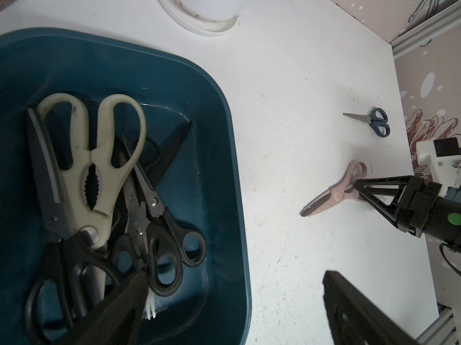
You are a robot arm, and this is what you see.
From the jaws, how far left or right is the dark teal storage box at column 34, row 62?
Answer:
136 mm to the left
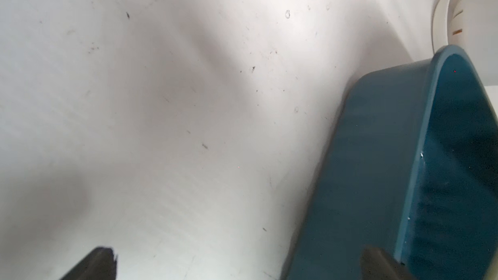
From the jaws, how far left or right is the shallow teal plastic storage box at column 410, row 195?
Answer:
83 mm to the right
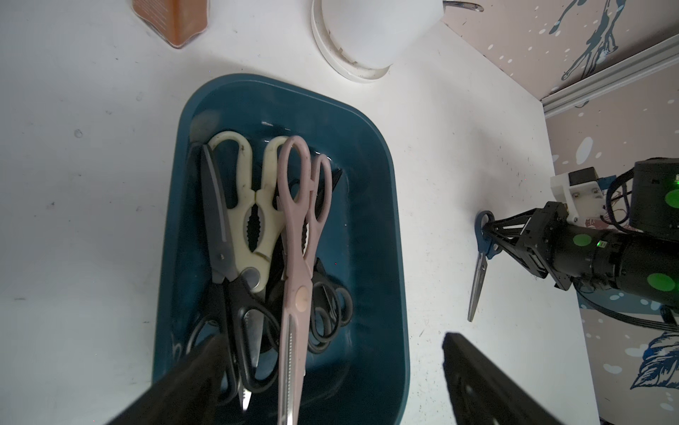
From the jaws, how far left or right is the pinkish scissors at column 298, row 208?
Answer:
29 mm to the left
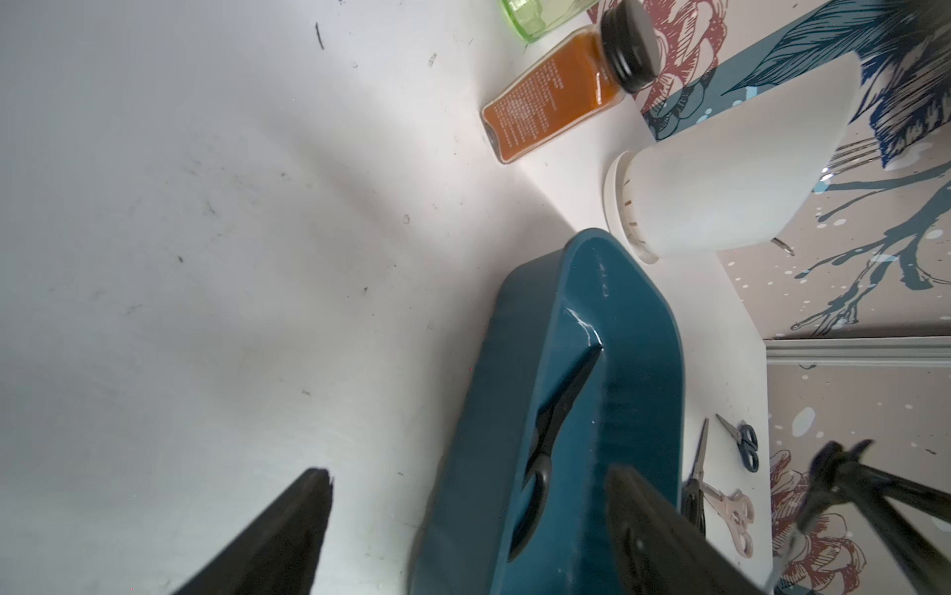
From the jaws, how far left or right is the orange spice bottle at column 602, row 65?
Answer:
73 mm to the right
